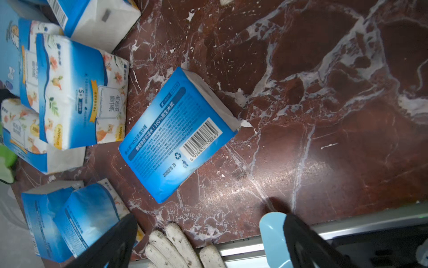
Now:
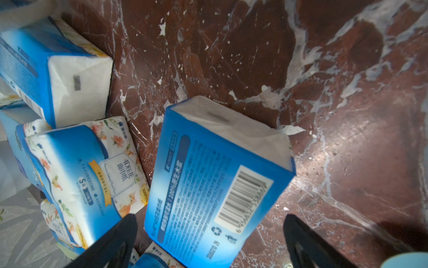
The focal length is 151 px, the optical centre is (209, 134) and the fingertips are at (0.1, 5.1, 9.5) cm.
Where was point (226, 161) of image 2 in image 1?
[201, 112]
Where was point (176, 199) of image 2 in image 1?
[158, 128]
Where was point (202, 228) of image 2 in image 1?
[169, 152]
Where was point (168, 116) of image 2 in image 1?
[178, 72]
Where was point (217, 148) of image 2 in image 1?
[200, 103]
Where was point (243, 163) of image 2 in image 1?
[211, 117]
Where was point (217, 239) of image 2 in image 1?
[175, 162]
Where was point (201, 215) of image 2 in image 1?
[172, 142]
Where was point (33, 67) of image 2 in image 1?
out of view
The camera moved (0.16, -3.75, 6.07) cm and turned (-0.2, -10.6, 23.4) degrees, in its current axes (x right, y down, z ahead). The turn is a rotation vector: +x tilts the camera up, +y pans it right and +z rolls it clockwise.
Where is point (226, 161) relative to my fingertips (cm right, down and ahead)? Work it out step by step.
Same point in image 1: (201, 112)
Lens distortion: small
Without the rotation = (201, 112) rotated by (0.2, 10.6, -23.4) degrees = (220, 111)
Parallax in y = 111 - 161 = -50 px
Pixels from centre = 111 - 134 = -23 px
Depth = (focal length * move down - pixels from centre * move ahead) / parallax = (151 * (-3.75) - (-23) * 6.07) / (-50) = (-566.25 - (-139.61)) / (-50) = -426.64 / (-50) = 8.5 cm
Right of the camera = (x - centre x) * depth / focal length = (226 - 209) * 8.5 / 151 = 1.0 cm
Down from the camera = (y - centre y) * depth / focal length = (161 - 134) * 8.5 / 151 = 1.5 cm
Offset = (right, down, depth) - fingertips = (1.0, 1.5, 8.5) - (0.1, 5.1, 9.5) = (0.9, -3.6, -1.0) cm
Between the fingers? no
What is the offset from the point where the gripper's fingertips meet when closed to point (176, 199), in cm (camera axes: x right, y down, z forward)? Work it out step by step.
Same point in image 1: (158, 128)
Lens distortion: small
Without the rotation = (158, 128) rotated by (0.2, 10.6, -23.4) degrees = (188, 142)
Parallax in y = 142 - 199 = -57 px
Pixels from centre = 142 - 134 = 8 px
Depth = (focal length * move down - pixels from centre * move ahead) / parallax = (151 * (-3.75) - 8 * 6.07) / (-57) = (-566.25 - 48.56) / (-57) = -614.81 / (-57) = 10.8 cm
Right of the camera ≈ -2.4 cm
Down from the camera ≈ 4.3 cm
Offset = (right, down, depth) - fingertips = (-2.4, 4.3, 10.8) - (0.1, 5.1, 9.5) = (-2.5, -0.8, 1.3) cm
Between the fingers? maybe
